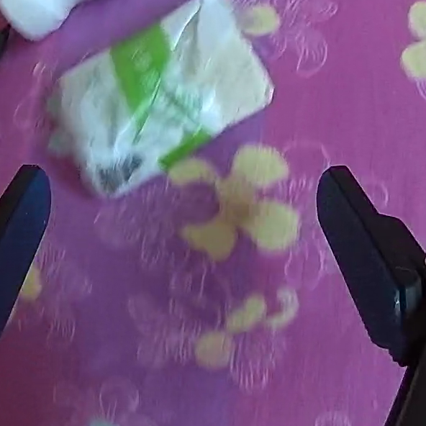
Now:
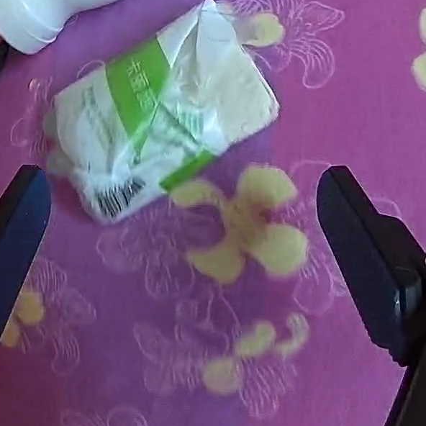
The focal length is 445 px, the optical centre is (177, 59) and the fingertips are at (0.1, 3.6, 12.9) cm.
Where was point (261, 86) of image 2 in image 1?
[257, 71]
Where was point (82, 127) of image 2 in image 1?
[85, 107]
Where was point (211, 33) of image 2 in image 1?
[212, 20]
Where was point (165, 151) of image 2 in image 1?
[165, 130]
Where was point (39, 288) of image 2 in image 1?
[38, 264]
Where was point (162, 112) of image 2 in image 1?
[162, 93]
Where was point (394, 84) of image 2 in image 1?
[386, 79]
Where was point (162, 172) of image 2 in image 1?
[161, 150]
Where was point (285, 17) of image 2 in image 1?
[282, 9]
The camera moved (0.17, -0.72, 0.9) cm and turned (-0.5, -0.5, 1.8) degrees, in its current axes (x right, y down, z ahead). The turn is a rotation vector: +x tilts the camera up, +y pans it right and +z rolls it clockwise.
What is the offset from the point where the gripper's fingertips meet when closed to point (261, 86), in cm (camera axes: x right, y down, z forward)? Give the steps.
Match in image 1: (257, 71)
Lens distortion: small
Corrected for the turn = (257, 71) rotated by (0.5, 0.5, -1.8) degrees = (261, 65)
Disparity in y = 65 − 86 = -21 px
Pixels from centre = 65 − 59 = 6 px
Depth = (focal length × move down − pixels from centre × move ahead) ÷ disparity = (445 × (-0.72) − 6 × 0.9) ÷ (-21) = (-320.4 − 5.4) ÷ (-21) = -325.8 ÷ (-21) = 15.5 cm
Right of the camera = (x − centre x) × depth ÷ focal length = (261 − 177) × 15.5 ÷ 445 = 2.9 cm
Down from the camera = (y − centre y) × depth ÷ focal length = (86 − 59) × 15.5 ÷ 445 = 0.9 cm
Offset = (right, down, depth) − fingertips = (2.9, 0.9, 15.5) − (0.1, 3.6, 12.9) = (2.8, -2.7, 2.6) cm
If I closed now, would that point be between the fingertips? no
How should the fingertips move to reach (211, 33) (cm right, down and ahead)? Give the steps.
Match in image 1: (212, 20)
Lens distortion: small
Corrected for the turn = (212, 20) rotated by (0.5, 0.5, -1.8) degrees = (215, 15)
Disparity in y = 15 − 33 = -18 px
Pixels from centre = 15 − 59 = -44 px
Depth = (focal length × move down − pixels from centre × move ahead) ÷ disparity = (445 × (-0.72) − (-44) × 0.9) ÷ (-18) = (-320.4 − (-39.6)) ÷ (-18) = -280.8 ÷ (-18) = 15.6 cm
Right of the camera = (x − centre x) × depth ÷ focal length = (211 − 177) × 15.6 ÷ 445 = 1.2 cm
Down from the camera = (y − centre y) × depth ÷ focal length = (33 − 59) × 15.6 ÷ 445 = -0.9 cm
Offset = (right, down, depth) − fingertips = (1.2, -0.9, 15.6) − (0.1, 3.6, 12.9) = (1.1, -4.5, 2.7) cm
If I closed now, would that point be between the fingertips? no
